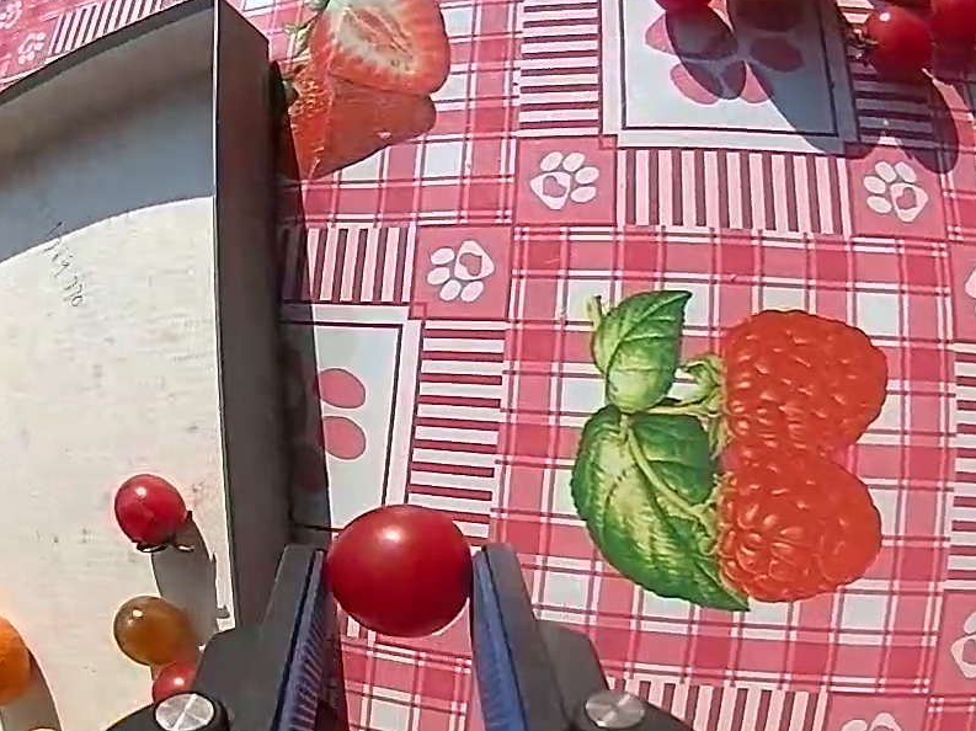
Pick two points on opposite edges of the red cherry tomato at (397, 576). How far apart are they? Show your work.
Real span ≈ 2.1 cm
Opposite edges: (397, 506), (397, 636)
Apparent span = 636 − 506 = 130 px
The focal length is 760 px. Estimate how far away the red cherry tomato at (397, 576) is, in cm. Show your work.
Depth = focal length × real span / apparent span = 760 × 2.1 / 130 = 12.3 cm
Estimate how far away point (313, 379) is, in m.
0.23
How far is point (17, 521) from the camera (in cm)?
26.3
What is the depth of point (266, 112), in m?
0.25
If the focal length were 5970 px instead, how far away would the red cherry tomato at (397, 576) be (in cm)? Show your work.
Depth = focal length × real span / apparent span = 5970 × 2.1 / 130 = 96.4 cm
